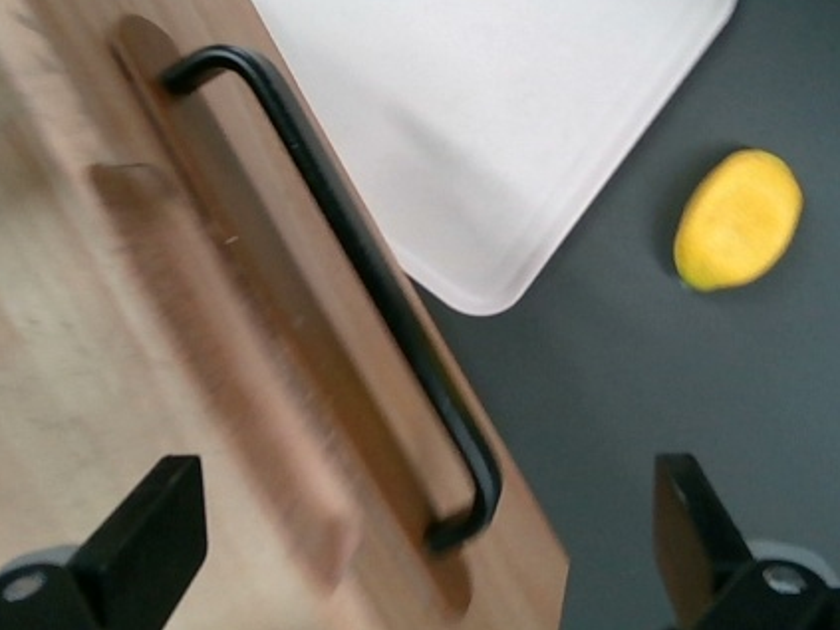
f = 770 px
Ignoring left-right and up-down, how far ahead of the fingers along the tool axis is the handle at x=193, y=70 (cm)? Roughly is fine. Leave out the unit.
8
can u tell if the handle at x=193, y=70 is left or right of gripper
left
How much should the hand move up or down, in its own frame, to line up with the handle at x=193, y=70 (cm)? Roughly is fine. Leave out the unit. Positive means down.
-8
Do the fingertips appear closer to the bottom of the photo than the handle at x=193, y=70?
yes
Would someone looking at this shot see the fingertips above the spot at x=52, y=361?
no
